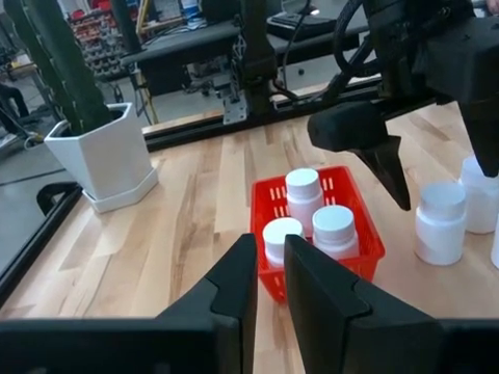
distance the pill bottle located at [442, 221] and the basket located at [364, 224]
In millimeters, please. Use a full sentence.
Measured in 3D, the distance from the pill bottle located at [442, 221] to the basket located at [364, 224] is 64 millimeters.

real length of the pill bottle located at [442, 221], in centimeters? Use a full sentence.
The estimated length of the pill bottle located at [442, 221] is 7.9 centimeters.

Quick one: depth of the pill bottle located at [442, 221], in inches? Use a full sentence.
The pill bottle located at [442, 221] is at a depth of 11.4 inches.

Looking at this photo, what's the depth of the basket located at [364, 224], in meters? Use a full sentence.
Seen from the camera, the basket located at [364, 224] lies at a depth of 0.309 meters.

